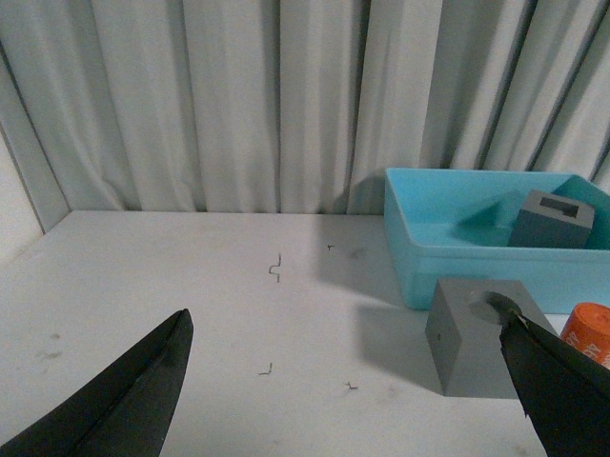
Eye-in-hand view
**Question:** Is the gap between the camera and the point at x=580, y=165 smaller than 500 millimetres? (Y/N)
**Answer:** N

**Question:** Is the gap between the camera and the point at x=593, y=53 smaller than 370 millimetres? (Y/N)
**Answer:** N

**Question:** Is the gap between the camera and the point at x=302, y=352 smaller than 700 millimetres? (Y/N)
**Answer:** Y

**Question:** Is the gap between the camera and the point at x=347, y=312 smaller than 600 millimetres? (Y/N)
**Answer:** Y

